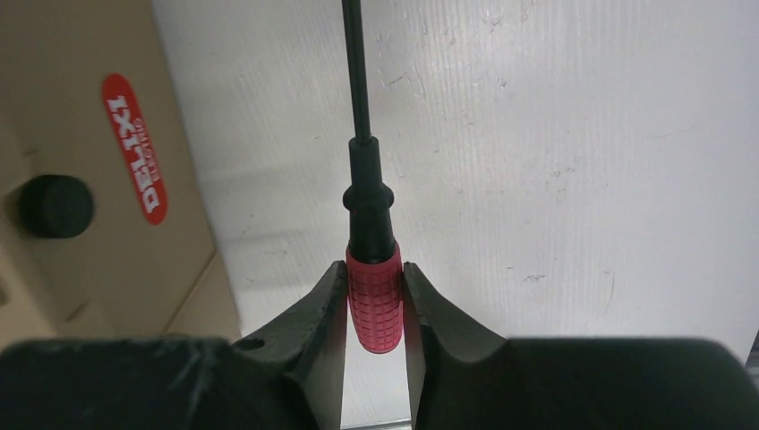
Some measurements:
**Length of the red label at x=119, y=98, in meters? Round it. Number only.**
0.08

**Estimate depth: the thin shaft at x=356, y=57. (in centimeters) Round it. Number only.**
10

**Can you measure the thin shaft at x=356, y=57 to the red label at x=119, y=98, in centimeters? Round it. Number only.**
14

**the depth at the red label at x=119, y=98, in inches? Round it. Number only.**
7

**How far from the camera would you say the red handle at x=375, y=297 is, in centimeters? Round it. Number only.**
14

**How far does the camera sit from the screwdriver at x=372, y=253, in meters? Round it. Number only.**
0.13

